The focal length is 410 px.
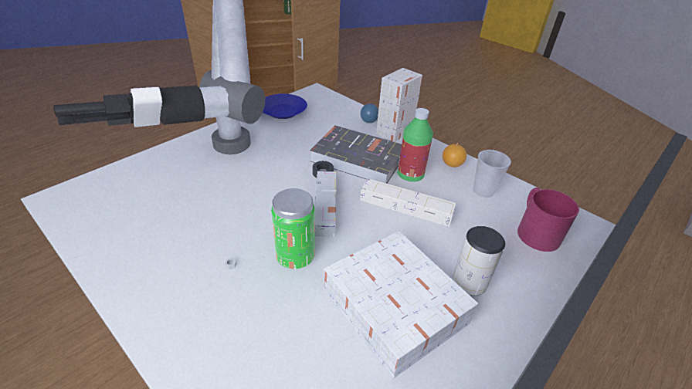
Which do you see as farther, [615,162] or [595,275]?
[615,162]

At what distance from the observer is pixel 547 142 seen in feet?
7.698

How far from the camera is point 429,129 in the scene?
3.103 ft

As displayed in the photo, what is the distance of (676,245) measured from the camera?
1.749m

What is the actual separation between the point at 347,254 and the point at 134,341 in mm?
397

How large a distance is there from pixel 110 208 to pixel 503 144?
2.013 meters

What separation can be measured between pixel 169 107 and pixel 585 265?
0.853 metres

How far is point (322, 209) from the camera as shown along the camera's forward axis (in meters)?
0.871

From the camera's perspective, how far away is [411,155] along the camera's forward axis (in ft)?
3.181

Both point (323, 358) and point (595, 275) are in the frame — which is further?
point (323, 358)

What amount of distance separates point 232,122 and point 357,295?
58.7cm

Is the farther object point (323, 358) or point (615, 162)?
point (615, 162)

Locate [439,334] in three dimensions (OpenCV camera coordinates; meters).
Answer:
(0.148, 0.220, 0.645)

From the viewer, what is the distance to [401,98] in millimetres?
1070

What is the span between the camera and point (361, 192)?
936mm

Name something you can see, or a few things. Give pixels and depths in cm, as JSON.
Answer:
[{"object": "box", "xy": [398, 103], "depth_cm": 107.7}, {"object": "ball", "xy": [369, 113], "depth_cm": 118.8}]

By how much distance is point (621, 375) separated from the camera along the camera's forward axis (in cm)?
128.8

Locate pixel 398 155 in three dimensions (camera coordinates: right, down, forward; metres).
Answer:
(0.132, -0.099, 1.042)
